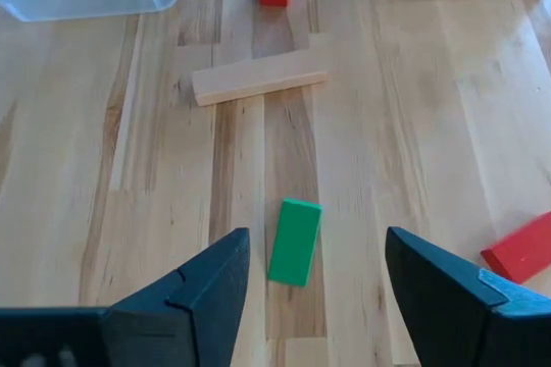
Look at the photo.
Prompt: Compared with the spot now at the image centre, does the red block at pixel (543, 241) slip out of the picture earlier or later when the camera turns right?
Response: later

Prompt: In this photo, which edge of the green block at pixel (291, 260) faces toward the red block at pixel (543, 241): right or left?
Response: right

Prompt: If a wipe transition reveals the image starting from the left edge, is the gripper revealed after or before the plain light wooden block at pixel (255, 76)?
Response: after

